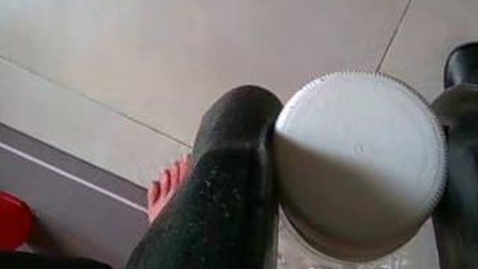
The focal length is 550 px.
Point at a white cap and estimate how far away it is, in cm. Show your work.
Pixel: (360, 155)
Edges: (359, 72), (359, 260)
Span in the image = 260 - 72 = 188 px
Physical span ≈ 2.8 cm
Depth = focal length * physical span / span in the image = 550 * 2.8 / 188 = 8.2 cm
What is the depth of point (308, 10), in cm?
63.6
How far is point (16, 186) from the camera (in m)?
0.77
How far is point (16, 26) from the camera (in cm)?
72.3
